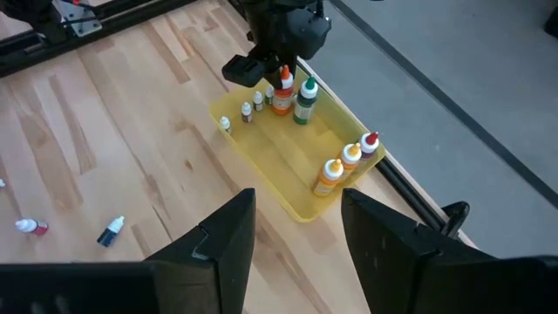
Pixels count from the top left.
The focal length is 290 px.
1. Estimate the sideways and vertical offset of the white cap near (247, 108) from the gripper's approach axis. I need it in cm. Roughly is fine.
Go 6 centimetres left and 5 centimetres down.
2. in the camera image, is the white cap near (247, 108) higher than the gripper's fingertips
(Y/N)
Y.
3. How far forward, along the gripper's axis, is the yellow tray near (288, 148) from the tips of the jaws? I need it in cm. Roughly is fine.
40 centimetres forward.
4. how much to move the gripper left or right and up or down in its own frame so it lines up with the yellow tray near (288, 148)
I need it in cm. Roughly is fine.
You'd move 1 centimetre right and 12 centimetres down.
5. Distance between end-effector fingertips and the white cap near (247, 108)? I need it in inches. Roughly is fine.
16 inches from the fingertips.
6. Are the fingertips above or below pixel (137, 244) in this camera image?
The fingertips appear above pixel (137, 244) in the camera image.
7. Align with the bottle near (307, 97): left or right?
That's right.
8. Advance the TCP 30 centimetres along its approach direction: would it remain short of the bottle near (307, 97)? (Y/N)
Y
